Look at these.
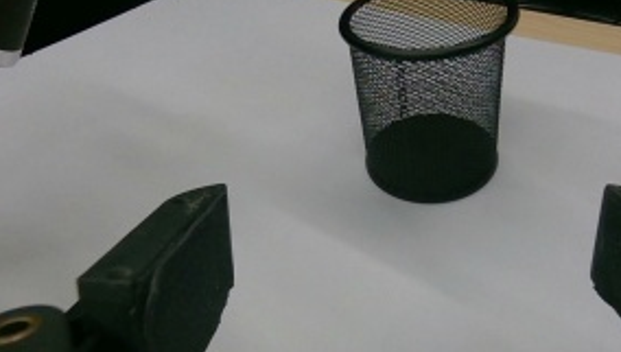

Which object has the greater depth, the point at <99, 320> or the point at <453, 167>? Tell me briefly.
The point at <453, 167>, I'd say.
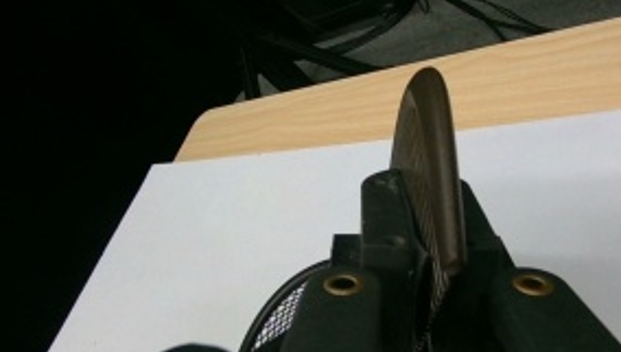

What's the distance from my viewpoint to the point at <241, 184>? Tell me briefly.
45.8 centimetres.
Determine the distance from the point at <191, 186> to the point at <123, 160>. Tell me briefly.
93.4 centimetres or so.
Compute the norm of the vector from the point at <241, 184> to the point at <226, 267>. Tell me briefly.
Just about 8.7 centimetres.
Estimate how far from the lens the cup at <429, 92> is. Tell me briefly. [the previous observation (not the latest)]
Roughly 22.1 centimetres.
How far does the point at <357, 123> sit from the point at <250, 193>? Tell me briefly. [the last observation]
roughly 11.6 centimetres
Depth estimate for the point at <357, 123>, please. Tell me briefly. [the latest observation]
Estimated at 42.9 centimetres.
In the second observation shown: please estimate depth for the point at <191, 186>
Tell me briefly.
Estimated at 51.6 centimetres.
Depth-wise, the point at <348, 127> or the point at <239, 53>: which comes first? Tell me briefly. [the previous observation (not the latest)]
The point at <348, 127> is the nearer one.
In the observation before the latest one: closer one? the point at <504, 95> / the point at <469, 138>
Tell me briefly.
I'd say the point at <469, 138>.
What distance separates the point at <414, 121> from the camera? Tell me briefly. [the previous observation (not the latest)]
It's about 23.5 centimetres away.
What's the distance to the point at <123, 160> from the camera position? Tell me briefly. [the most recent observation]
The depth is 136.7 centimetres.
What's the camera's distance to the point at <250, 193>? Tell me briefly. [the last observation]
The point at <250, 193> sits about 44.2 centimetres away.
